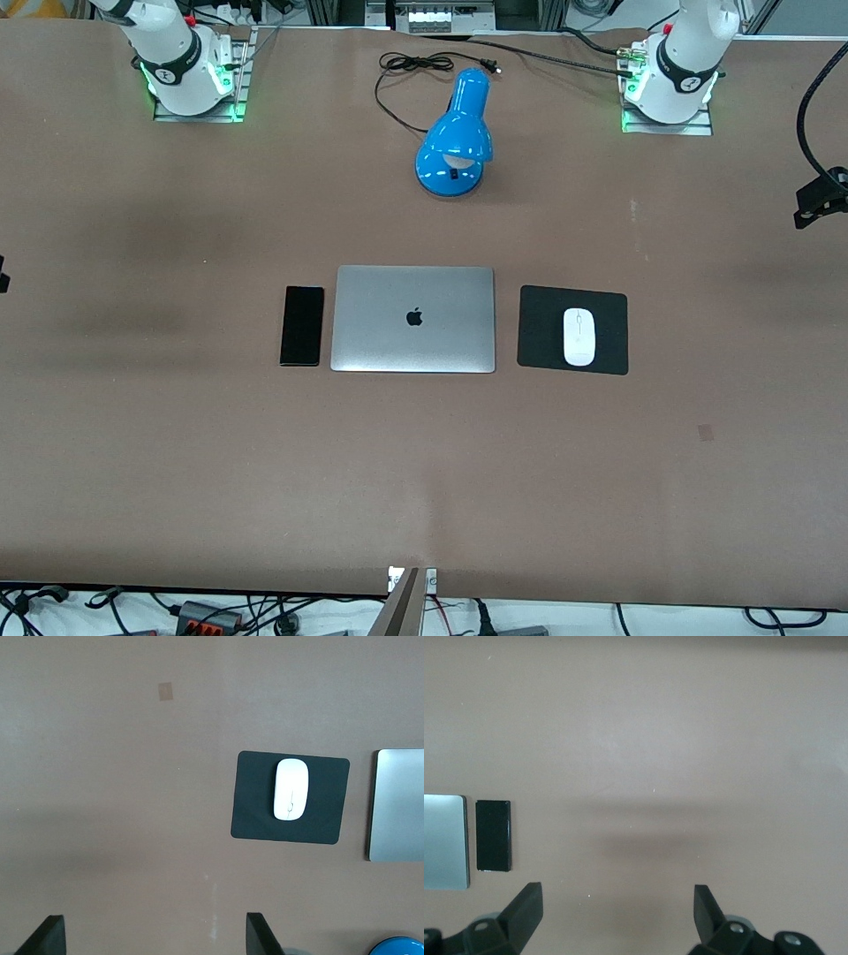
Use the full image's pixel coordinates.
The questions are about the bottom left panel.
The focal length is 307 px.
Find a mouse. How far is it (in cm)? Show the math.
Position in the image: (291, 789)
Opposite edges: (289, 820), (293, 758)
Size in pixels = sqrt((293 - 289)^2 + (820 - 758)^2) = 62 px
True size ≈ 11.0 cm
Depth = focal length * true size / size in pixels = 307 * 11.0 / 62 = 54.5 cm
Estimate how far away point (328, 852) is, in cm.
58.3
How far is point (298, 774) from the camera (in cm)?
54.5
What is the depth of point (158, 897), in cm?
59.6
